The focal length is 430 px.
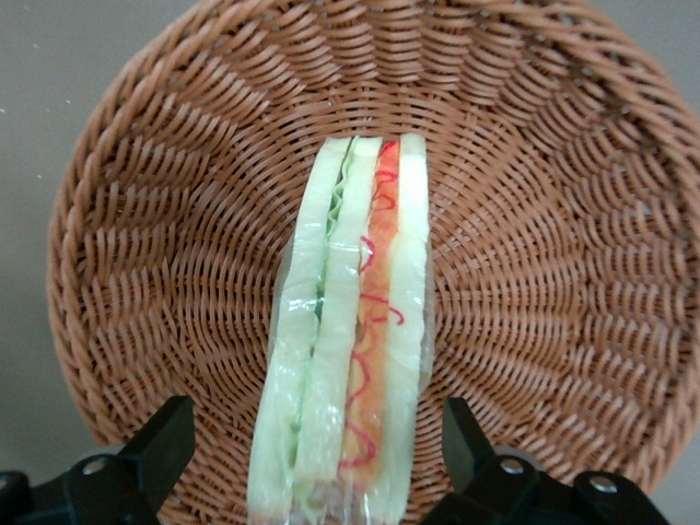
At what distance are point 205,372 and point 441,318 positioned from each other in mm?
135

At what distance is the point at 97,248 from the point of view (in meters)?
0.192

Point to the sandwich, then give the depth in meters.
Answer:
(350, 328), 0.139 meters

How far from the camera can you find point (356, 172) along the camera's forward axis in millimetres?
175

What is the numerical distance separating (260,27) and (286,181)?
0.069 m

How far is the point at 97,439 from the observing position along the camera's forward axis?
203mm

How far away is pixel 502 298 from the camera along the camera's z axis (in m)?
0.222

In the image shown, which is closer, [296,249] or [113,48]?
[296,249]

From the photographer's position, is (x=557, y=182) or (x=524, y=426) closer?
(x=557, y=182)

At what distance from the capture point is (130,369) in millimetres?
213

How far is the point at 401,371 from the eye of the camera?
0.135m

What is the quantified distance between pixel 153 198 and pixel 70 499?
141 mm

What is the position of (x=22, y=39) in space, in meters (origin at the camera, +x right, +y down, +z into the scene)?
(-0.167, -0.115, 0.214)

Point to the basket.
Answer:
(164, 219)

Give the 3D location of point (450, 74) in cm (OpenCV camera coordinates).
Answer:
(4.4, -8.7, 19.1)

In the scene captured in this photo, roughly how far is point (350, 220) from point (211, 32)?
0.288 ft

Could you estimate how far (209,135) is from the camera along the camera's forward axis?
0.201 m

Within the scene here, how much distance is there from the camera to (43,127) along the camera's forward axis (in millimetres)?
223

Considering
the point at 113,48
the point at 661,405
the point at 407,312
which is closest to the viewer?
the point at 407,312
